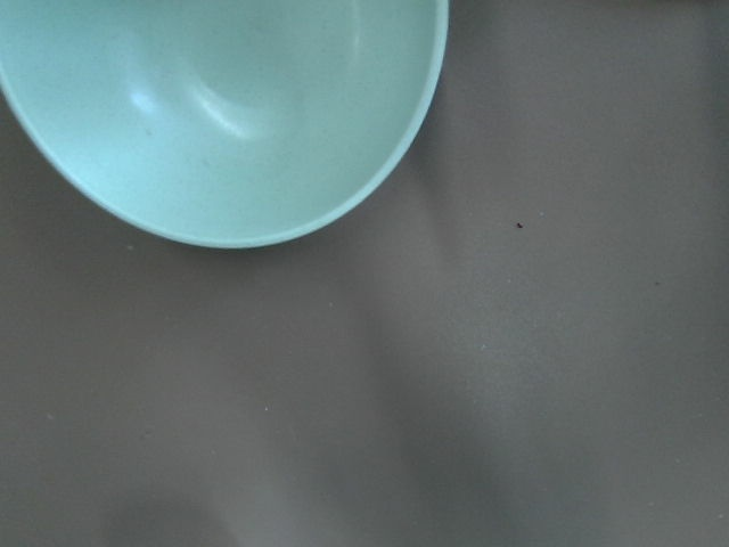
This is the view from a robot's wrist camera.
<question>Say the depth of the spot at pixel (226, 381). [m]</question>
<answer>~0.254 m</answer>
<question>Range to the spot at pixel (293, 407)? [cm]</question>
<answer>~25.7 cm</answer>
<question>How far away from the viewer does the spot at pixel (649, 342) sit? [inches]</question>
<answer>~9.1 in</answer>
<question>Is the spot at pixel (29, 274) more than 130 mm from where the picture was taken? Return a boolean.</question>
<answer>true</answer>
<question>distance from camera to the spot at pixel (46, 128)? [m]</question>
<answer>~0.164 m</answer>
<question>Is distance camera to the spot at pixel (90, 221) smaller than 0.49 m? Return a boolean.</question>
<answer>true</answer>
